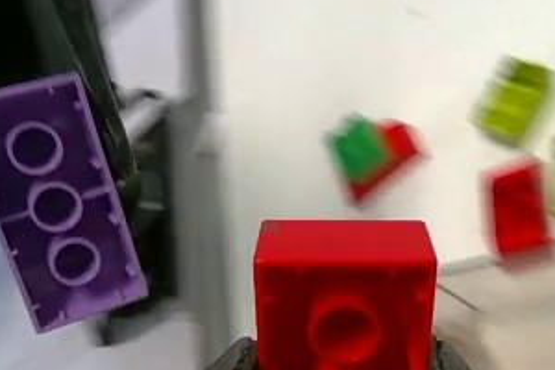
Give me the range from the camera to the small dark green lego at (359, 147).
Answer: 47.5 centimeters from the camera.
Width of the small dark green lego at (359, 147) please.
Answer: Somewhere near 3.5 centimeters.
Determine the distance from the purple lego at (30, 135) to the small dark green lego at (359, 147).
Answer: It comes to 31.6 centimeters.
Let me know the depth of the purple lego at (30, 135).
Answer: 17.2 centimeters from the camera.
